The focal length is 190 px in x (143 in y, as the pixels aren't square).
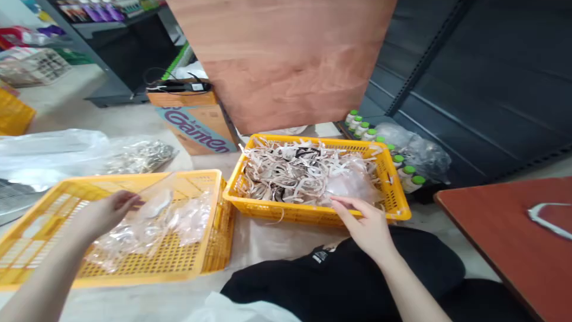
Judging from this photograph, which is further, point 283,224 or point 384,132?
point 384,132

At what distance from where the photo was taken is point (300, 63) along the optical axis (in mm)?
763

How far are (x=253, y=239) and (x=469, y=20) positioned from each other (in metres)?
1.407

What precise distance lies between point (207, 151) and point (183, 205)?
43.1 centimetres

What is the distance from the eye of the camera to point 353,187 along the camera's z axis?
2.365 ft

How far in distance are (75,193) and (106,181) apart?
145 mm

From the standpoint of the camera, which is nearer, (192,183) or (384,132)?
(192,183)

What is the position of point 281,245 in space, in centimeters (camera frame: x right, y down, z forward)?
(-1.7, 45.5, 81.4)

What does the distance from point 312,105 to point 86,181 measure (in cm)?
112.7

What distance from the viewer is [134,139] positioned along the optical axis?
42.70 inches

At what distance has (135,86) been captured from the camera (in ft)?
5.180

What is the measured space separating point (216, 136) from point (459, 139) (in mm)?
1165

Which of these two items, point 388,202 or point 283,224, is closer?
point 388,202

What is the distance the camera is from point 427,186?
2.892 ft

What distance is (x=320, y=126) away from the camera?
1.348m

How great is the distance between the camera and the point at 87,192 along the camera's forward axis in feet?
2.673

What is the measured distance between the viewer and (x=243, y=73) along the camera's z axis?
767 millimetres

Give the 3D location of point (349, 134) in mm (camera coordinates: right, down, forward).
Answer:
(388, -219, 1121)

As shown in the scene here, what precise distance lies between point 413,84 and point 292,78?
2.190ft

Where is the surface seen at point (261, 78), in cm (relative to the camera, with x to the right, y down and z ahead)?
(-11.2, -49.8, 79.8)

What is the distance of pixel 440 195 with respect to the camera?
0.406m
